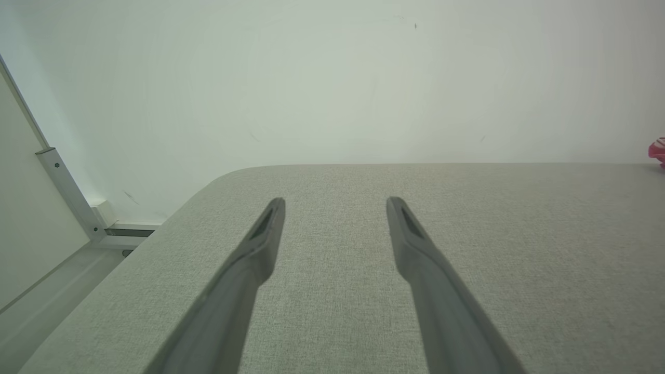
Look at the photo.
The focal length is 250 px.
How far does the camera sit from point [104, 82]? I need it in meters. Answer in JSON.
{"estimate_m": 0.656}
Point [494, 29] is how far from the camera? I need it in meters. Answer in JSON.
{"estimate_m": 0.510}
Is point [467, 105] more remote from the camera than point [172, 226]? Answer in JSON.
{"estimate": true}
